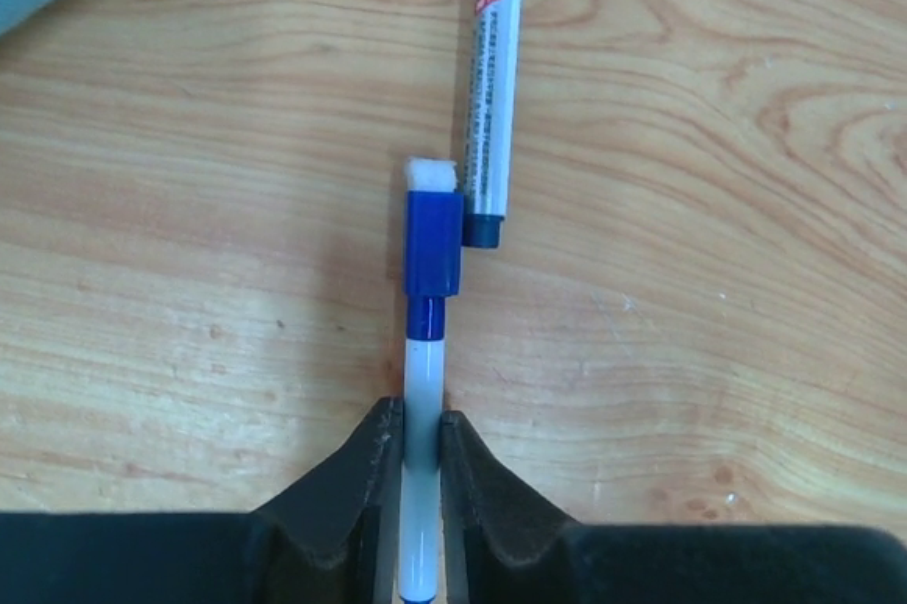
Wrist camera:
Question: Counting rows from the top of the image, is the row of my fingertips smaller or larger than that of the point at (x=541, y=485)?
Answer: smaller

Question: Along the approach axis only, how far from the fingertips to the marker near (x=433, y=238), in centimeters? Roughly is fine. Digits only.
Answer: 2

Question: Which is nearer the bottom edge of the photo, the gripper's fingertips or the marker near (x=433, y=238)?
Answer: the gripper's fingertips

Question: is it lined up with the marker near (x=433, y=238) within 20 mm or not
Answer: no

